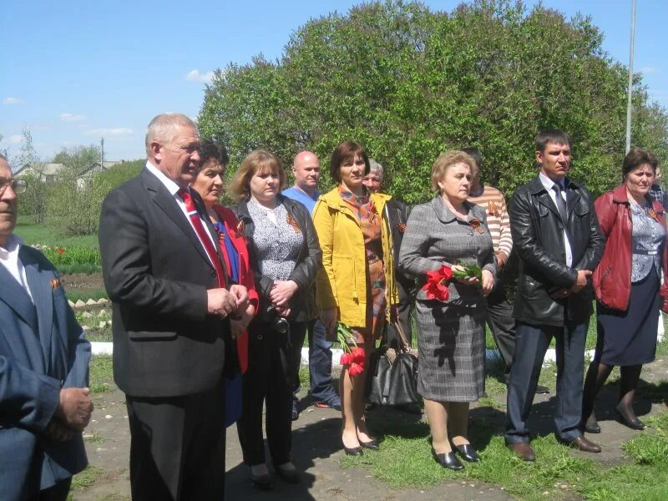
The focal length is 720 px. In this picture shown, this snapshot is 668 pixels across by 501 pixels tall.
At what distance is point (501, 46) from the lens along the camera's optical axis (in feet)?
54.1

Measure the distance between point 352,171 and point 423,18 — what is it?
2125 cm

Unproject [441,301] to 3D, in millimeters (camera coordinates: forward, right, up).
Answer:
(4910, 730, -349)

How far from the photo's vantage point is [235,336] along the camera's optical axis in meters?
3.70

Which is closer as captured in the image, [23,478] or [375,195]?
[23,478]

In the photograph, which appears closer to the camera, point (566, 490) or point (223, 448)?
point (223, 448)

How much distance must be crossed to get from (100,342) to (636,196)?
5.97 m

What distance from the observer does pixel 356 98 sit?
63.0 ft

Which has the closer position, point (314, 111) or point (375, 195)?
point (375, 195)

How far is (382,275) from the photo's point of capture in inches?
210

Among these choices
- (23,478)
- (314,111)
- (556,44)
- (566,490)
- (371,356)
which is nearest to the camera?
(23,478)

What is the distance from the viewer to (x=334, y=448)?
5379 mm

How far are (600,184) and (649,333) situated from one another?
13.5 m

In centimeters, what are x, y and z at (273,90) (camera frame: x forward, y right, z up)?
(2119, -178, 469)

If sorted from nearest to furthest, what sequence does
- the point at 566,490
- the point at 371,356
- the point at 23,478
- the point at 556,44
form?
the point at 23,478 < the point at 566,490 < the point at 371,356 < the point at 556,44

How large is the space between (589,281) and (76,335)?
11.8 ft

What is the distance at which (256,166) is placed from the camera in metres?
4.84

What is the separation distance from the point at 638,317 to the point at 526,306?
4.02 ft

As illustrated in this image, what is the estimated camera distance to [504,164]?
14594 millimetres

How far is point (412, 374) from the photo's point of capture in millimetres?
5430

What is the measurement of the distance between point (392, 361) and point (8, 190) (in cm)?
347

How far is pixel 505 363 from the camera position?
7.06 metres

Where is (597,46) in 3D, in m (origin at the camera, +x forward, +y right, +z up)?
(25.62, 9.35, 7.25)
